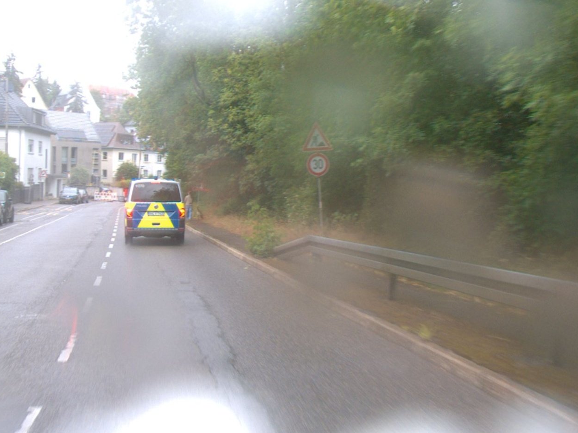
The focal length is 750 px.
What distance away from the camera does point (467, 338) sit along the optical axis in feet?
24.3

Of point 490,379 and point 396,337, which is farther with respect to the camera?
point 396,337

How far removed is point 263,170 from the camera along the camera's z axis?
32.6 metres

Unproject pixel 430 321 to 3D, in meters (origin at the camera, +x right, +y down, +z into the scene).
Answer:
(1.56, 1.10, 8.35)

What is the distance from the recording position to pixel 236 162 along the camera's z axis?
3451 centimetres

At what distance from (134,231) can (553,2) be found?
1504 cm

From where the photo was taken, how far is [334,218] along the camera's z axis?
22.0 meters

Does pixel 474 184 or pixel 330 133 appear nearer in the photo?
pixel 474 184

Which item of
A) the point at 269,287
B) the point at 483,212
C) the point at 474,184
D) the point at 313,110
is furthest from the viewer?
the point at 313,110

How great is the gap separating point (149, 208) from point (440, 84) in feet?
35.0

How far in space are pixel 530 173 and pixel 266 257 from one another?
6828 mm

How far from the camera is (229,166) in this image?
1404 inches

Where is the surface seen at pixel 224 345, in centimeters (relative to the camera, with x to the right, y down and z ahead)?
(-66, 126, 769)

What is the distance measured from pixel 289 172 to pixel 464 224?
46.6ft

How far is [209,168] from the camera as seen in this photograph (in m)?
34.9

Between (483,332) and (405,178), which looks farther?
(405,178)

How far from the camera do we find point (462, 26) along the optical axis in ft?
33.8

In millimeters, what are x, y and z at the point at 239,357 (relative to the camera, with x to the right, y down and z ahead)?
(-477, 1280, 7163)

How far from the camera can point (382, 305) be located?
9.60 m

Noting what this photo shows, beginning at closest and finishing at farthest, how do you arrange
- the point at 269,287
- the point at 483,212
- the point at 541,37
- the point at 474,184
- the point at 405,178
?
the point at 541,37 → the point at 269,287 → the point at 474,184 → the point at 483,212 → the point at 405,178

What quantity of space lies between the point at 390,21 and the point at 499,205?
385 cm

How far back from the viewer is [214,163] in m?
35.4

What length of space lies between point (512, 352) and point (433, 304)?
126 inches
